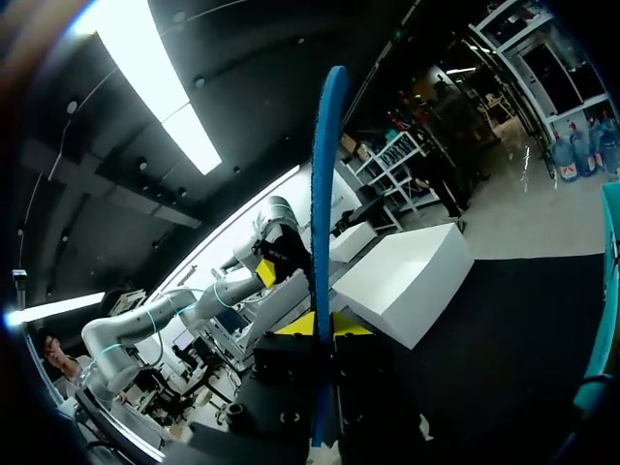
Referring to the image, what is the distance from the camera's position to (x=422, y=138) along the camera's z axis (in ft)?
8.26

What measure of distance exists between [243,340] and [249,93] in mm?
3584

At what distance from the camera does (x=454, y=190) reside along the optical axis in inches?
94.19

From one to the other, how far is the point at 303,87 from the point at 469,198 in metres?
3.53

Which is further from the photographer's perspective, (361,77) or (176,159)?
(361,77)

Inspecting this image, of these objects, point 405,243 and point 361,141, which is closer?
point 405,243

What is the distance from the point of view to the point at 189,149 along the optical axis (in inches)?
60.05

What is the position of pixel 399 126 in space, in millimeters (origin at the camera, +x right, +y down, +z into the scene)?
(1153, -1728, 2648)

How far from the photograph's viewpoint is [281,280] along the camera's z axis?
0.42 m

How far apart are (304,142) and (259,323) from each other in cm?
462.5

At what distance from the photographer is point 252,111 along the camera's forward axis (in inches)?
115.84

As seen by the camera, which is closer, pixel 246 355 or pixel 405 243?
pixel 405 243

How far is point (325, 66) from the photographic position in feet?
9.10

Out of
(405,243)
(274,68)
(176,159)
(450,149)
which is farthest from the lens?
(450,149)

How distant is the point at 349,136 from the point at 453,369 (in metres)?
4.85

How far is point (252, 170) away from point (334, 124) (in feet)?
17.02

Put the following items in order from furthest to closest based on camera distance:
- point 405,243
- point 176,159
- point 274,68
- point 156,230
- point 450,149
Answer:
point 156,230, point 450,149, point 176,159, point 274,68, point 405,243

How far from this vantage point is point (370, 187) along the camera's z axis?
4.56 m

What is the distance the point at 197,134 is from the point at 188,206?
10.416ft

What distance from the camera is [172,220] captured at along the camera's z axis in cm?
311.8

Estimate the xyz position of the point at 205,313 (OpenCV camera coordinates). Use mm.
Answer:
(-415, 261, 589)

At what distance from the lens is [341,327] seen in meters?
0.10

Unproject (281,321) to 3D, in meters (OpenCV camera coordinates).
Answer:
(-0.300, 0.572, 1.308)
